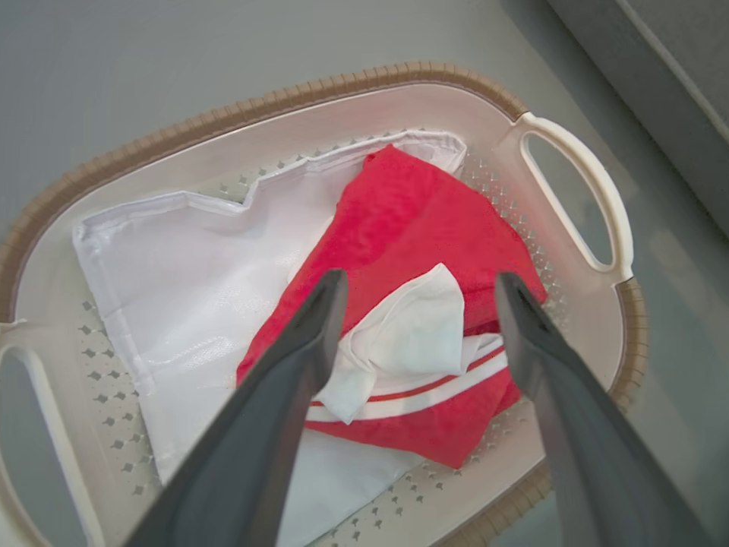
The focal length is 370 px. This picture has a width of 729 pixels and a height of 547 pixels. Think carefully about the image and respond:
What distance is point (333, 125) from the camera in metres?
0.233

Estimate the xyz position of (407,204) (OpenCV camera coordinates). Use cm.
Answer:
(2.9, -4.5, 23.7)

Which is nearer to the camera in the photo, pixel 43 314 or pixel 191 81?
pixel 43 314

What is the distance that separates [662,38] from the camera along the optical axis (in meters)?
0.280

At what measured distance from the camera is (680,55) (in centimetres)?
27.5

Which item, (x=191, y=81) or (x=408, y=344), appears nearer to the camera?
(x=408, y=344)

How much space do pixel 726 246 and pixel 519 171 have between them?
347 millimetres

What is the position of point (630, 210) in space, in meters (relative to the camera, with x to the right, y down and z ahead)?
(0.298, -0.070, 0.376)

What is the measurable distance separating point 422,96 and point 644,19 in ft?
0.810

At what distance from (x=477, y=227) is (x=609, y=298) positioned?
8.9 centimetres

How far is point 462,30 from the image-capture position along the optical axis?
1.359ft

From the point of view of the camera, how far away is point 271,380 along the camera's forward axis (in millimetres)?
76

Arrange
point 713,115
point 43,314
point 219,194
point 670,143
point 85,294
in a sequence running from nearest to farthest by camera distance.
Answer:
1. point 43,314
2. point 85,294
3. point 219,194
4. point 713,115
5. point 670,143

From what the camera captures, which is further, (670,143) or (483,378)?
(670,143)

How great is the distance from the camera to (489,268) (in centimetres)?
21.0

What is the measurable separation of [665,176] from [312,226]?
0.414m

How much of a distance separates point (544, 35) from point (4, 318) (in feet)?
1.821

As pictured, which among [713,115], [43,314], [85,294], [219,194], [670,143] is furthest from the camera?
[670,143]

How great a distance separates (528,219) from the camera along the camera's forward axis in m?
0.246

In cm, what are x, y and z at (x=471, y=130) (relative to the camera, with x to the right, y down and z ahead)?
(7.4, -9.9, 24.5)

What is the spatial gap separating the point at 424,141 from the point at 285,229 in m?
0.119

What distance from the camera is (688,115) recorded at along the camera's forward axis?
29.7cm

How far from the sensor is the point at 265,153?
0.229 meters
